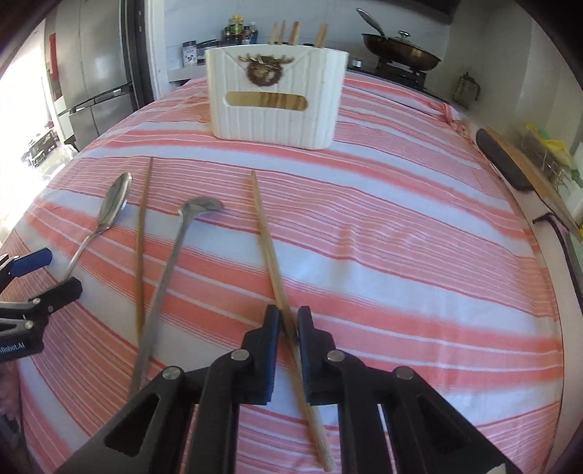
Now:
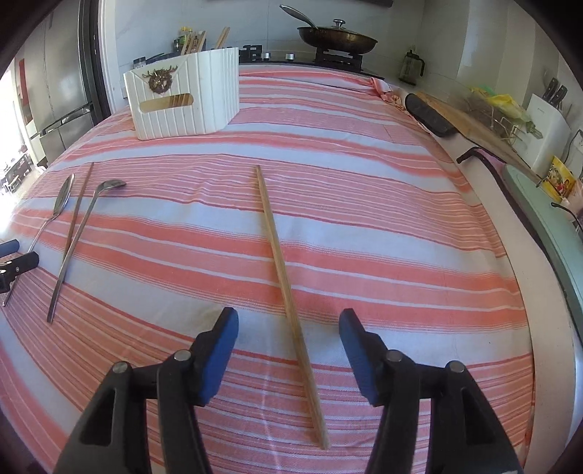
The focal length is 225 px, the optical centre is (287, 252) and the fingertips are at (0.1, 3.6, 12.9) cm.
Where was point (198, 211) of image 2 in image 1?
[358, 275]
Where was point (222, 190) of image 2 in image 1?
[372, 245]
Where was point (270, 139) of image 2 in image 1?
[390, 175]
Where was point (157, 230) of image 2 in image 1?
[310, 299]
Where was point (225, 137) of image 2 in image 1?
[339, 160]
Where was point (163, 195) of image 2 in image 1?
[298, 240]
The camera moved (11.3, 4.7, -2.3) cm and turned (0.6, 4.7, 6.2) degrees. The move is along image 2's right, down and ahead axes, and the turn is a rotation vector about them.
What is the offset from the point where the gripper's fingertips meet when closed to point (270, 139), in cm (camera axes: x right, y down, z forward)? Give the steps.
Match in image 1: (390, 175)
Lens distortion: too large to triangulate
Estimated depth ≈ 26.1 cm
Right of the camera ≈ -2.1 cm
Down from the camera ≈ -14.4 cm
Offset = (right, down, depth) - fingertips = (-2.1, -14.4, 26.1) - (0.1, 3.6, 12.9) = (-2.2, -18.0, 13.2) cm
Is that point where the fingertips would close? no
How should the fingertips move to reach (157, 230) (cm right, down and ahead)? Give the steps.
Match in image 1: (310, 299)
Lens distortion: too large to triangulate
Estimated depth ≈ 16.1 cm
Right of the camera ≈ -10.7 cm
Down from the camera ≈ -1.8 cm
Offset = (right, down, depth) - fingertips = (-10.7, -1.8, 16.1) - (0.1, 3.6, 12.9) = (-10.8, -5.4, 3.2) cm
Is that point where the fingertips would close? no
